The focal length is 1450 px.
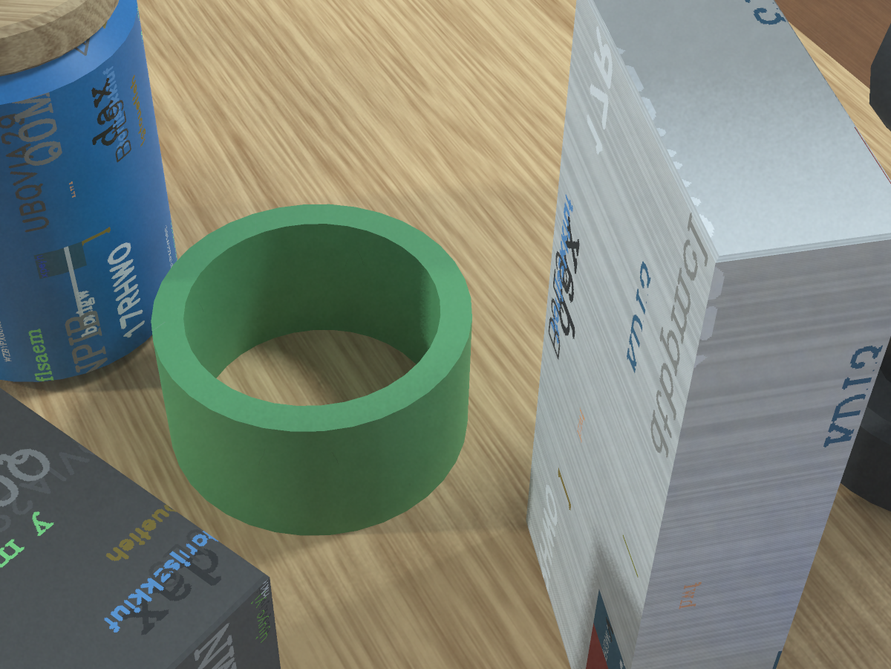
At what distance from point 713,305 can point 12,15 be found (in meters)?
0.222

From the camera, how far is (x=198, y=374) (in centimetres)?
41.3

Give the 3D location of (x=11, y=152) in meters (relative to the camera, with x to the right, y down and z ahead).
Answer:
(-0.120, -0.050, 0.401)

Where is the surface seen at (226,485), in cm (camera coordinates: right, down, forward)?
(-6.4, 4.4, 42.7)

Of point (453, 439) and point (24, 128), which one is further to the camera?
point (453, 439)

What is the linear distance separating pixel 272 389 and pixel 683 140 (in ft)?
0.776

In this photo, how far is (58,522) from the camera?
11.14 inches

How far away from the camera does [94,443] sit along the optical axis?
45.6 centimetres

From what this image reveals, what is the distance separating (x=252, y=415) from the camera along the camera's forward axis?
0.403 m

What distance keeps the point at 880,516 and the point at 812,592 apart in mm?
37

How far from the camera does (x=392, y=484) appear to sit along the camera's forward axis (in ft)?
1.400

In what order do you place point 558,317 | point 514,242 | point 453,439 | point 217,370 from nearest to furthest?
point 558,317
point 453,439
point 217,370
point 514,242

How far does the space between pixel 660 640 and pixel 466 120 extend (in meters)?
0.290

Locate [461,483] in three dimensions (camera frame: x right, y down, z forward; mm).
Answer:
(5, 46, 448)

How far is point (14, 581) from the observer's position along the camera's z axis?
0.274 meters

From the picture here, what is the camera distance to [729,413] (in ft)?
0.903

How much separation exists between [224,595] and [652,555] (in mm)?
92

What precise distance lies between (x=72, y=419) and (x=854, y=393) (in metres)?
0.270

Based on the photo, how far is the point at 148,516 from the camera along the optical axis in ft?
0.934

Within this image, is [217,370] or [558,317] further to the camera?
[217,370]

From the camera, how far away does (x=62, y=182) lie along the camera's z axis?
0.415 m

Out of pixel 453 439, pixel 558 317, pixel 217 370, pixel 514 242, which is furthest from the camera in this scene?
pixel 514 242
